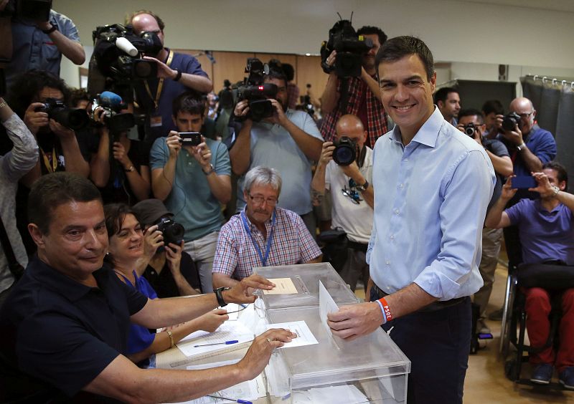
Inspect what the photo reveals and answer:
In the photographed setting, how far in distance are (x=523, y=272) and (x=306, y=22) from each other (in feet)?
11.2

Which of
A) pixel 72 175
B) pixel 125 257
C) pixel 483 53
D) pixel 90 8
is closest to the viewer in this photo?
pixel 72 175

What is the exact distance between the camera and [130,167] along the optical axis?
2871 mm

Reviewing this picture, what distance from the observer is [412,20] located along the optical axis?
208 inches

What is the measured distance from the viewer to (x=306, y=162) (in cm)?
314

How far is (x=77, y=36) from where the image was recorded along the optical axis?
308 cm

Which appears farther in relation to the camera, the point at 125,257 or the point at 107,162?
the point at 107,162

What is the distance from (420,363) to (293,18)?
14.0 feet

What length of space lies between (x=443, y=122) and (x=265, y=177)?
1334mm

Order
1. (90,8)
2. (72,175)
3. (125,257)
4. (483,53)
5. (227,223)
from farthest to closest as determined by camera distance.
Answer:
(483,53) → (90,8) → (227,223) → (125,257) → (72,175)

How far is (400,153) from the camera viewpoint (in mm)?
1575

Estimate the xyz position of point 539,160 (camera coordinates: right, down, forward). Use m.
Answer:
(1.97, -0.33, 3.63)

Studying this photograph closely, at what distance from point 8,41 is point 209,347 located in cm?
204

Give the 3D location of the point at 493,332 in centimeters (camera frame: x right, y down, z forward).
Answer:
(159, 100, 358)

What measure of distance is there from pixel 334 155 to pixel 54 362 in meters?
1.91

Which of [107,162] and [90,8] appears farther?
[90,8]

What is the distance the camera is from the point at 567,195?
2836mm

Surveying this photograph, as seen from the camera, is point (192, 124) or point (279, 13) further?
point (279, 13)

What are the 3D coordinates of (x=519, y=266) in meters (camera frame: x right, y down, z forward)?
(1.51, 0.42, 3.02)

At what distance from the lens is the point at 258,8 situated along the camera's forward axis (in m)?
4.84

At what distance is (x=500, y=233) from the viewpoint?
12.3 feet

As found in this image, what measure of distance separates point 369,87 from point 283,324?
2.17 m

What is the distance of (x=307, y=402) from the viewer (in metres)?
1.21
